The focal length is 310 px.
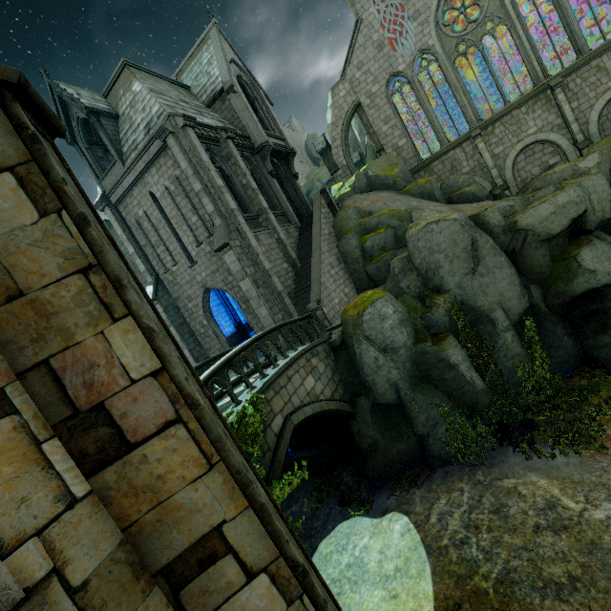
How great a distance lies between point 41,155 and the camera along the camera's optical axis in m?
2.22

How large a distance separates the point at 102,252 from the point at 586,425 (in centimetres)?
1400

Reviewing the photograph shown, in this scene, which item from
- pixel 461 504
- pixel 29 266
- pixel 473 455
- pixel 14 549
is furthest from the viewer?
pixel 473 455

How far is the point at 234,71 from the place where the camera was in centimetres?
2133

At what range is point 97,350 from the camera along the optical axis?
7.52ft

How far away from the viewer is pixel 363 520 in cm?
1133

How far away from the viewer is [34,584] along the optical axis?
1.85 metres

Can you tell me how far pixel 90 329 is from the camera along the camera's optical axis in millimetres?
2287

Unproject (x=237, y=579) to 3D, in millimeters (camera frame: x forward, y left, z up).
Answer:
(2463, 550, -2205)

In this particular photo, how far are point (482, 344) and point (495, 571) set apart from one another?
23.7ft

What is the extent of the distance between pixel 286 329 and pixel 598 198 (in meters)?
13.1

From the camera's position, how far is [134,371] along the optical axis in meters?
2.35

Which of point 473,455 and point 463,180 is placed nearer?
point 473,455

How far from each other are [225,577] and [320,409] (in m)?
7.93

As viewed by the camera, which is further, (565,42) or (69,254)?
(565,42)

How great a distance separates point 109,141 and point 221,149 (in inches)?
237

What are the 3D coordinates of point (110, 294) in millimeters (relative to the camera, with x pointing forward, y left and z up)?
(2336, 1493, 84)

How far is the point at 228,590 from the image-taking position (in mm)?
2441

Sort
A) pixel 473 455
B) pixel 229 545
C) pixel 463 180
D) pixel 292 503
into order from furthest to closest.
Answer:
pixel 463 180 → pixel 292 503 → pixel 473 455 → pixel 229 545

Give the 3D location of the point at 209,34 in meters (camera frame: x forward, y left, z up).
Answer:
(21.42, 6.73, 18.98)

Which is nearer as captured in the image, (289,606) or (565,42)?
(289,606)

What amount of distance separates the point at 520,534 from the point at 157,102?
22.4 metres

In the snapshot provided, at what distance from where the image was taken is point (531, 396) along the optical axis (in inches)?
461
